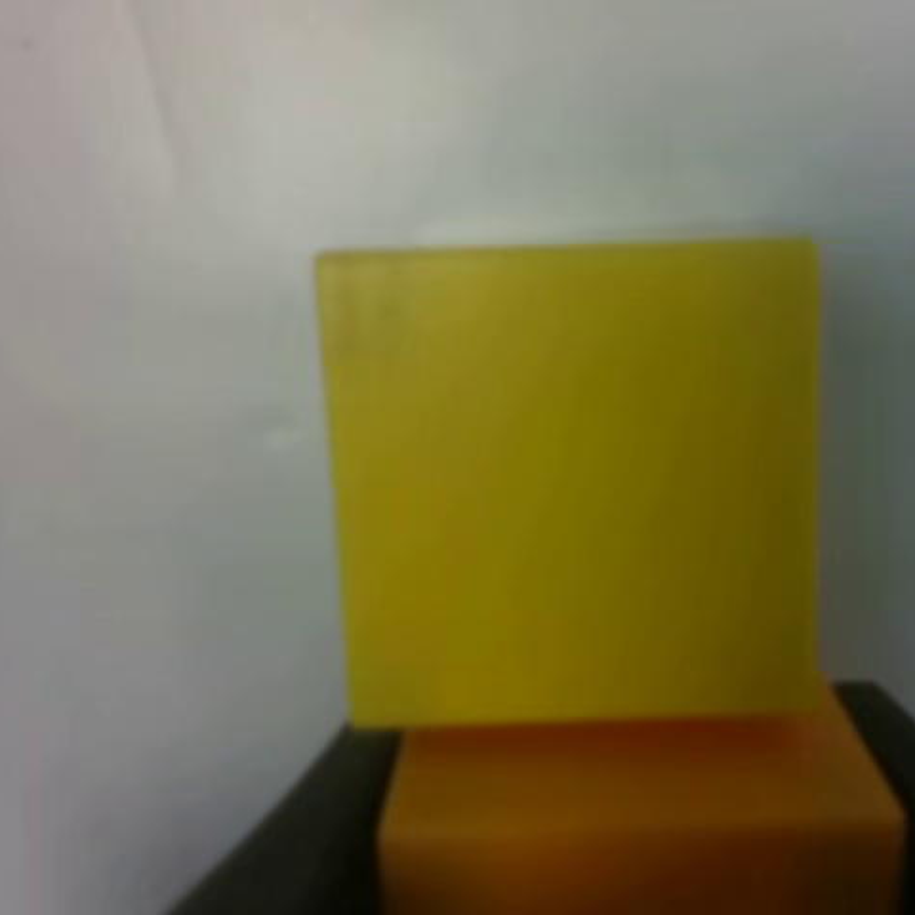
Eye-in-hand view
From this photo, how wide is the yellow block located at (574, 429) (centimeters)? 4.0 cm.
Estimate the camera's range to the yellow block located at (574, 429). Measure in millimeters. 94 mm.
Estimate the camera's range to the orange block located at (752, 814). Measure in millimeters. 95 mm.
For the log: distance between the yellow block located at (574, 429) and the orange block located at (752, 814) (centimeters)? 3.5 cm.
